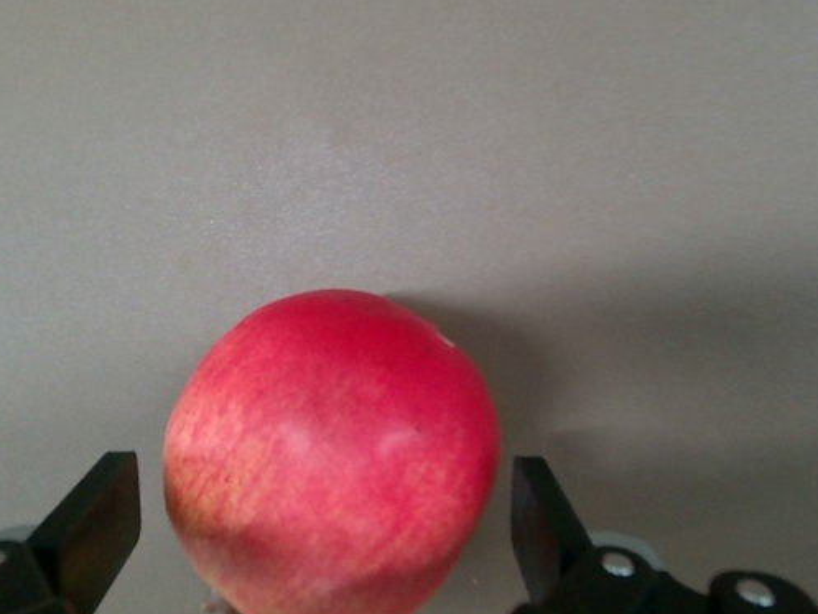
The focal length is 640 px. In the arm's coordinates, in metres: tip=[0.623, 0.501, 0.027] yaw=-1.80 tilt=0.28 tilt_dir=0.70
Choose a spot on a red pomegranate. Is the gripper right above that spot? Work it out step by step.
Red pomegranate: pixel (331, 453)
Going straight down, the gripper lands at: (330, 471)
Offset right in the picture ≈ 0.013 m
Offset up in the picture ≈ 0.016 m
Picture right, in the arm's axes = (cos(yaw), sin(yaw)) = (cos(-1.80), sin(-1.80)) = (-0.227, -0.974)
Picture up, in the arm's axes = (-sin(yaw), cos(yaw)) = (0.974, -0.227)
Move = offset right × picture right + offset up × picture up = 0.013 × (-0.227, -0.974) + 0.016 × (0.974, -0.227) = (0.013, -0.016) m
New position = tip + move = (0.623, 0.501) + (0.013, -0.016) = (0.636, 0.485) m
Length of the move = √(0.013² + (-0.016)²) = 0.021 m
Lined up (within 0.02 m)? 0.021 ≥ 0.02, so no
